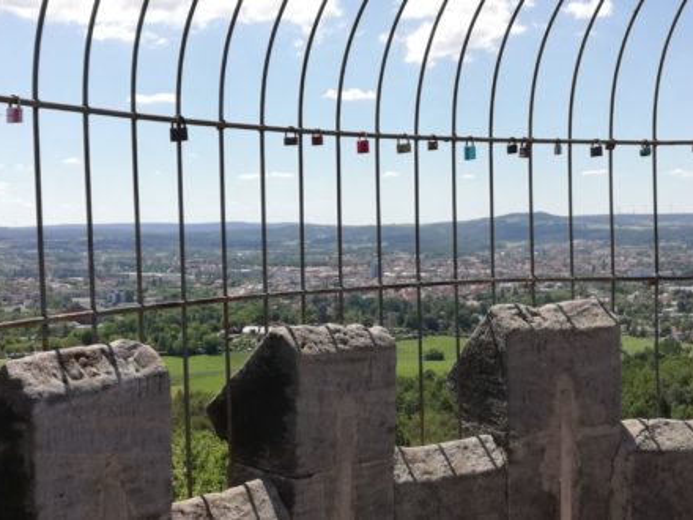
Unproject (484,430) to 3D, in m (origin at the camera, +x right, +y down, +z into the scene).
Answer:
(1.14, 1.41, 8.16)

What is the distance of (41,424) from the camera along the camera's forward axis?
5.09 meters

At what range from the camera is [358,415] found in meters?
7.06

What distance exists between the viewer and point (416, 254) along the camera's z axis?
8275mm

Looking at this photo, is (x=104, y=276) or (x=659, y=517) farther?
(x=104, y=276)

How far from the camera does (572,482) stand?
8.09 meters

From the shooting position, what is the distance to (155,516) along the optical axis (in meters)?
5.71

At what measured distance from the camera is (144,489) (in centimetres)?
565

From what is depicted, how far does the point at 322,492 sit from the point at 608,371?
277 centimetres

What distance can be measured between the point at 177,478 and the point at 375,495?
14097 millimetres

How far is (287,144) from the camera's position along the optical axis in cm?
750

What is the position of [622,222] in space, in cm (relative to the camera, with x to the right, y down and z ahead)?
(496, -66, 1764)

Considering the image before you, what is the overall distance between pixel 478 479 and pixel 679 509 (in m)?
1.99

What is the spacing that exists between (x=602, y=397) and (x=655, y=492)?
980 millimetres

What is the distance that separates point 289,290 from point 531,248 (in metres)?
2.49

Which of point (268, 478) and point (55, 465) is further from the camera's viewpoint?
point (268, 478)

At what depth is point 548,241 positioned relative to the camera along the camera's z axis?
2015 centimetres

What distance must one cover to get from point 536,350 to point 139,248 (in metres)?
3.36

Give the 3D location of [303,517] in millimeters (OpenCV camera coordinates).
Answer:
(-295, 1758, 6769)

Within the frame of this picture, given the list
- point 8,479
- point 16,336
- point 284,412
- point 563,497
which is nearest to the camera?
point 8,479

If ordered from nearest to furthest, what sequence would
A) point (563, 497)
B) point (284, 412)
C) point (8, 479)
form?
point (8, 479), point (284, 412), point (563, 497)

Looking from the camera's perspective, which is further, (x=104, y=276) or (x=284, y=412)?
(x=104, y=276)

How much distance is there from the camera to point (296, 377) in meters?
6.68
